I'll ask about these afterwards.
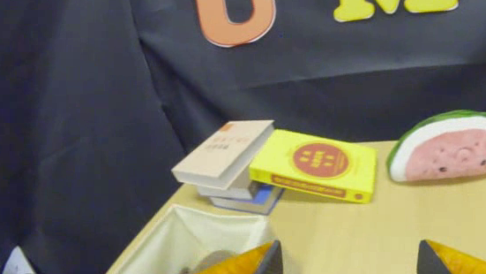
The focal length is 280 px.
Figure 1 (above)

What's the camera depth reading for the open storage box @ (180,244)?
47 centimeters.
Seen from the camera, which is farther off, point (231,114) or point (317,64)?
Point (231,114).
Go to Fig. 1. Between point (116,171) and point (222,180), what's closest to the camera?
Point (222,180).
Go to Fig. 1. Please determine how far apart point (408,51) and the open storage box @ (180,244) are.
77 centimeters.
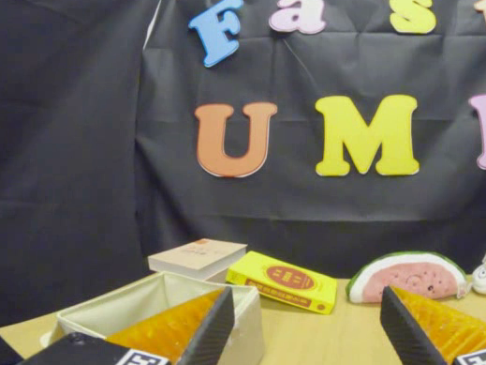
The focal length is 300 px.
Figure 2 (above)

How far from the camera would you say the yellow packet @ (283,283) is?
66 centimeters.
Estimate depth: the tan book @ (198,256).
77 centimeters.
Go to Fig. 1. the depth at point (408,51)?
64 centimeters.
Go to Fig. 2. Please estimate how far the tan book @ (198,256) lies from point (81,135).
70 centimeters.
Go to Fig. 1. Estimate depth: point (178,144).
119 centimeters.
